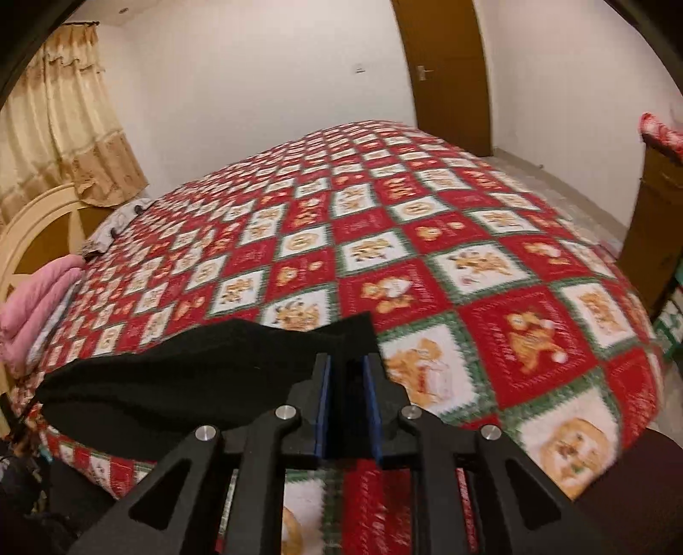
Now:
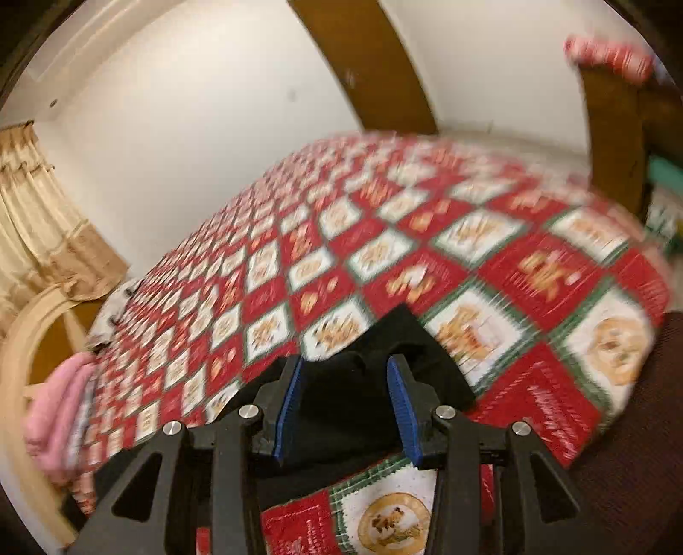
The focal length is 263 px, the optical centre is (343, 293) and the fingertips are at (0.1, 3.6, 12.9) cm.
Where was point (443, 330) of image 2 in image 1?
[397, 357]
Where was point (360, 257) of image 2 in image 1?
[354, 247]
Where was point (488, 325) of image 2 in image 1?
[446, 373]
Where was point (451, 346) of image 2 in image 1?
[397, 378]
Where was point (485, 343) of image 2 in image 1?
[433, 391]
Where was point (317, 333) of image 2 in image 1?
[280, 310]
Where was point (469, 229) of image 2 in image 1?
[472, 259]
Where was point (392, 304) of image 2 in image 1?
[360, 309]
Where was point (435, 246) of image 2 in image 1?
[431, 264]
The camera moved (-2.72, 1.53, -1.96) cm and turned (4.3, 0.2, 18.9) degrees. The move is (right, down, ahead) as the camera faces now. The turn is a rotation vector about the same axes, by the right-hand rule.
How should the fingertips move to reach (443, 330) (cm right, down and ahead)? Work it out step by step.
Match in image 1: (397, 357)
Lens distortion: small
With the camera's turn undone = (397, 357) rotated by (-4.3, -0.2, -18.9) degrees = (418, 357)
Disparity in y = 357 - 330 = 27 px
Pixels from centre = 357 - 293 = 64 px
Depth = (focal length * move down - pixels from centre * move ahead) / disparity = (263 * 1.53 - 64 * (-1.96)) / 27 = (402.39 - (-125.44)) / 27 = 527.83 / 27 = 19.5 cm
Right of the camera ≈ 7.9 cm
Down from the camera ≈ 2.9 cm
Offset = (right, down, depth) - fingertips = (7.9, 2.9, 19.5) - (0.1, 3.6, 12.9) = (7.8, -0.7, 6.6) cm
Would the fingertips close on that exact spot? no
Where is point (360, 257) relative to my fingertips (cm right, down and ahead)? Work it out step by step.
Match in image 1: (354, 247)
Lens distortion: small
With the camera's turn undone = (354, 247) rotated by (-4.3, -0.2, -18.9) degrees = (341, 266)
Disparity in x = 341 - 360 = -19 px
Pixels from centre = 341 - 343 = -2 px
Depth = (focal length * move right - pixels from centre * move ahead) / disparity = (263 * (-2.72) - (-2) * (-1.96)) / (-19) = (-715.36 - 3.92) / (-19) = -719.28 / (-19) = 37.9 cm
Right of the camera = (x - centre x) * depth / focal length = (360 - 343) * 37.9 / 263 = 2.4 cm
Down from the camera = (y - centre y) * depth / focal length = (257 - 293) * 37.9 / 263 = -5.2 cm
Offset = (right, down, depth) - fingertips = (2.4, -5.2, 37.9) - (0.1, 3.6, 12.9) = (2.3, -8.8, 25.0) cm
Would the fingertips close on that exact spot? no
